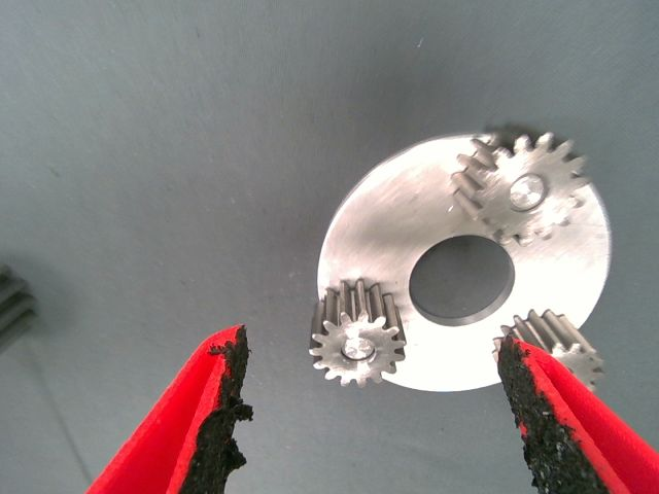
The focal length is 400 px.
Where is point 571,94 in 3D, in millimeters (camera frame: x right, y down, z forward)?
(96, -64, 161)

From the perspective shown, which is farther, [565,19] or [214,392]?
[565,19]

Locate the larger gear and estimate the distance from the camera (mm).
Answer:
(10, 309), 195 mm

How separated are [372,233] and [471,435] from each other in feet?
0.506

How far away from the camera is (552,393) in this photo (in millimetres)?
75

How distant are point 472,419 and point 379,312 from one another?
117 millimetres

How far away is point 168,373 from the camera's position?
22.4 centimetres

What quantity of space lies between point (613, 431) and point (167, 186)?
0.572 feet

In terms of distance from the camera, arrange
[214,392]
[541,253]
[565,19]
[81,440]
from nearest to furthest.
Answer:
[214,392] → [565,19] → [541,253] → [81,440]

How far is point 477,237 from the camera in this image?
0.186m

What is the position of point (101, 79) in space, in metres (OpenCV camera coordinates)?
(-0.094, -0.069, 0.159)

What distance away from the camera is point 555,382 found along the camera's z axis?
80mm

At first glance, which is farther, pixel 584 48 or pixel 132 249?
pixel 132 249

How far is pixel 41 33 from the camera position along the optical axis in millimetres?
151

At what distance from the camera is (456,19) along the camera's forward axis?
5.89 inches

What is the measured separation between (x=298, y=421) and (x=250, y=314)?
0.267ft

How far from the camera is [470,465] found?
0.260 metres

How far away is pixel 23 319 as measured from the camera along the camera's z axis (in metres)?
0.203

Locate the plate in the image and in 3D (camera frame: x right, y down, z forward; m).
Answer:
(376, 237), at (0.018, -0.007, 0.183)
